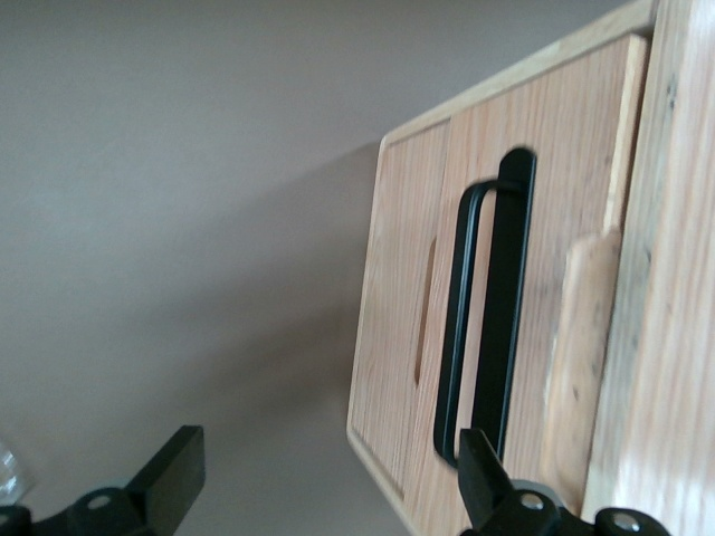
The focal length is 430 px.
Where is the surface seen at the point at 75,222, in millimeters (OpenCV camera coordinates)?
(-255, -46, 385)

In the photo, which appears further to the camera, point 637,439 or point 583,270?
point 583,270

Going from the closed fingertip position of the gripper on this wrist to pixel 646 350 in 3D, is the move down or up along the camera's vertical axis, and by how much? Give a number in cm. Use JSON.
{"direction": "up", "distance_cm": 2.2}

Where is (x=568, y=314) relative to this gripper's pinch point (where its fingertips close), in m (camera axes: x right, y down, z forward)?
(0.109, -0.033, 0.038)

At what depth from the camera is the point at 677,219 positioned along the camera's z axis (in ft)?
0.562

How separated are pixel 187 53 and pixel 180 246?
18.2cm

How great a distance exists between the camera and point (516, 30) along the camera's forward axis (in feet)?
1.738

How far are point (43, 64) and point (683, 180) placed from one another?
0.466 metres

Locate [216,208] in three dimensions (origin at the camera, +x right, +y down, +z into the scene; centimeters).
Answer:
(-14.3, -6.5, 42.7)

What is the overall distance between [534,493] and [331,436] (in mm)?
412

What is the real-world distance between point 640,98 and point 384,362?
11.47 inches

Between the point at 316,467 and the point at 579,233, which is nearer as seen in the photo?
the point at 579,233

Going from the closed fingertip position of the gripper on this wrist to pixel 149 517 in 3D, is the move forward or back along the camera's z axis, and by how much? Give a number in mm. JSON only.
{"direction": "back", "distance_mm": 58}

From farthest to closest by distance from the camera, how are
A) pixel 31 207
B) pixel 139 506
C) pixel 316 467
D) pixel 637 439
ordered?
pixel 316 467 → pixel 31 207 → pixel 637 439 → pixel 139 506

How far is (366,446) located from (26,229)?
1.199 ft

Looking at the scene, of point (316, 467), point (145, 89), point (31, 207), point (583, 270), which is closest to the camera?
point (583, 270)

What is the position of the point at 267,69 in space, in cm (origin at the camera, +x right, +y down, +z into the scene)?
(-9.3, -20.5, 43.3)

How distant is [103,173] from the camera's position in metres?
0.389

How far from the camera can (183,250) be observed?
0.419m

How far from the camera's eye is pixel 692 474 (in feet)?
0.613

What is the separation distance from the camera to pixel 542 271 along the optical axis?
0.221 metres

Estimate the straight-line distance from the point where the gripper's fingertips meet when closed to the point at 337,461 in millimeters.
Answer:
365

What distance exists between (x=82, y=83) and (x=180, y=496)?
15.45 inches

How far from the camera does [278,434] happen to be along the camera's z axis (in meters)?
0.466

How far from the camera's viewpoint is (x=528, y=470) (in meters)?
0.218

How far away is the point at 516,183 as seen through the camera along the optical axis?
238 millimetres

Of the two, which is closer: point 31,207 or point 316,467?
point 31,207
